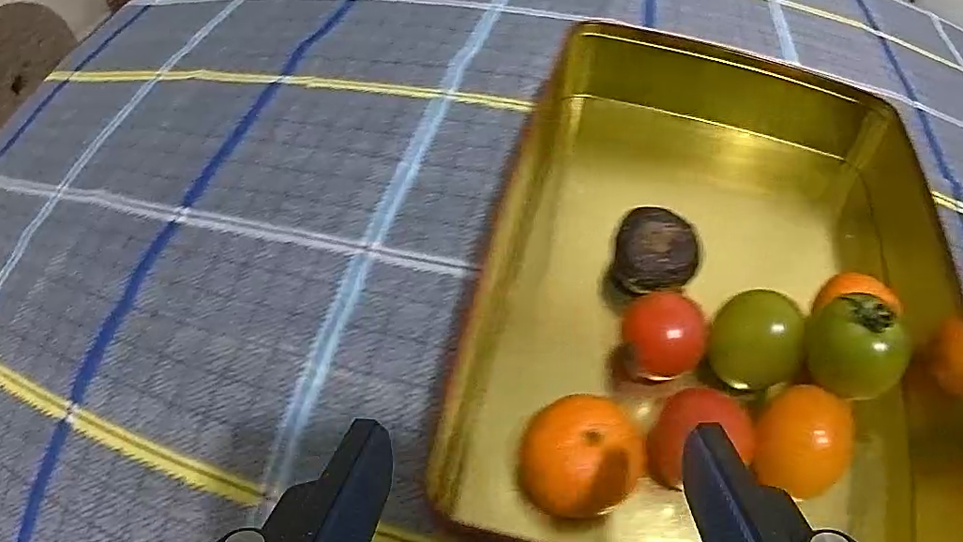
left or right: which way does the green tomato @ [857, 340] go to reach the orange @ [580, 446]?
Answer:
left
Is a finger opening of 16 millimeters wide enough for the orange @ [580, 446]?
Answer:
no
Toward the orange @ [580, 446], does the green tomato @ [857, 340] need to move up or down in the image?
Answer:
down
